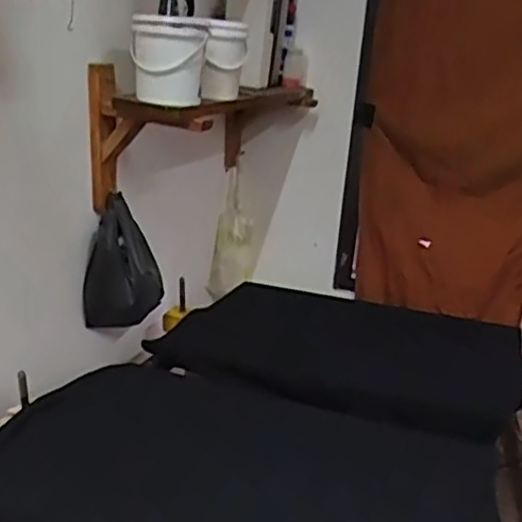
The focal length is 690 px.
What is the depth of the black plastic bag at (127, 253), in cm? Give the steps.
Edge pixels: (118, 192), (118, 328)
Physical size ≈ 25.7 cm
Size in the image = 328 − 192 = 136 px
Distance from the camera = focal length × physical size / size in the image = 690 × 25.7 / 136 = 130.4 cm
